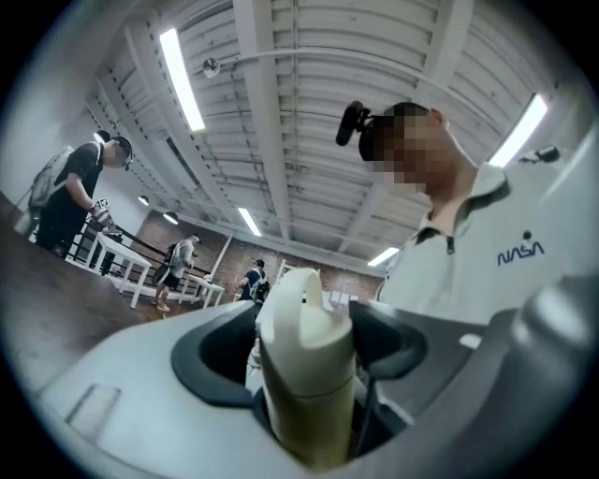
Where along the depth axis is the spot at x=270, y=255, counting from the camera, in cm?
414.5 cm
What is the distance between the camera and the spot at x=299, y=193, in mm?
2561 mm
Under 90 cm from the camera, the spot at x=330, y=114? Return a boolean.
false
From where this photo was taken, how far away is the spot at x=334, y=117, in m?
1.253 m
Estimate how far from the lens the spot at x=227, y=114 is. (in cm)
142.2 cm
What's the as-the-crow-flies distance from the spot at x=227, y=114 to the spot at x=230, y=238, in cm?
354.5 cm
